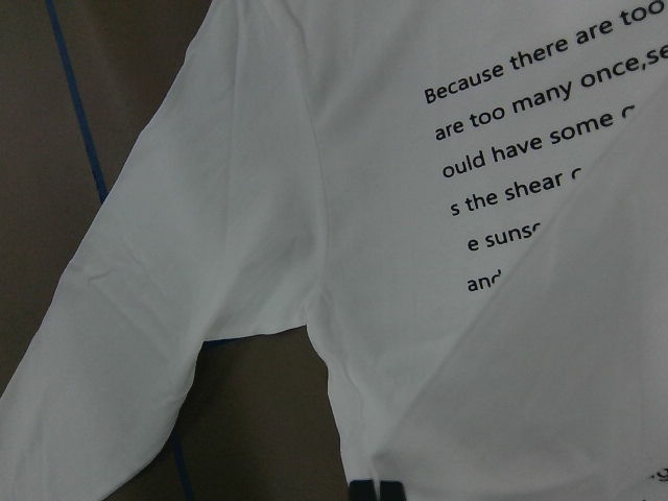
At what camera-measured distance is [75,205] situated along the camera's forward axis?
42.2 cm

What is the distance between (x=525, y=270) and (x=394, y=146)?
0.349ft

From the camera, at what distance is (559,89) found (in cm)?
25.6

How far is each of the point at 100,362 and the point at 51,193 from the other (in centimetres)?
15.9

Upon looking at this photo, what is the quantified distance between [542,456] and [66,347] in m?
0.398

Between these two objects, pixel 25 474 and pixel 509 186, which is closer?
pixel 509 186

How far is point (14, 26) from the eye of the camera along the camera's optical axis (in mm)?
447

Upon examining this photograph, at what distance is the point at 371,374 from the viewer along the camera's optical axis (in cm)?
31.1

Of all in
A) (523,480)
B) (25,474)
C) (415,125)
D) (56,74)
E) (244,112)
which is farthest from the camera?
(25,474)

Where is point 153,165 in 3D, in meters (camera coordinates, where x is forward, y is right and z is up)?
(0.381, -0.143, 0.066)

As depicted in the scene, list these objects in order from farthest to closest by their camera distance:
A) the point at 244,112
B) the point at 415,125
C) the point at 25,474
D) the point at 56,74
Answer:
1. the point at 25,474
2. the point at 56,74
3. the point at 244,112
4. the point at 415,125

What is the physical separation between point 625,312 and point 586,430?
0.063 metres

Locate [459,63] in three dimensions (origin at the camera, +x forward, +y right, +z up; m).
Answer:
(0.277, 0.072, 0.107)

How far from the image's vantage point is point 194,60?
35.9cm

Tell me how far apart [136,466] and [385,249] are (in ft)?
0.948

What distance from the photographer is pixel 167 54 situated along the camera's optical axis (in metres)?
0.370

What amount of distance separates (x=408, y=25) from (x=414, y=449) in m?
0.234

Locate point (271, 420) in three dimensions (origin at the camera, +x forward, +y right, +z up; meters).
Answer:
(0.345, -0.045, -0.123)

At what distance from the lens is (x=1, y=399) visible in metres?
0.479

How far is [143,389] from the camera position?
1.301ft

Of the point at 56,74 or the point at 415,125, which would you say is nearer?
the point at 415,125

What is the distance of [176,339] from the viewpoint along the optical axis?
0.378 m

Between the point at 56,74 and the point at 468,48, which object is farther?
the point at 56,74
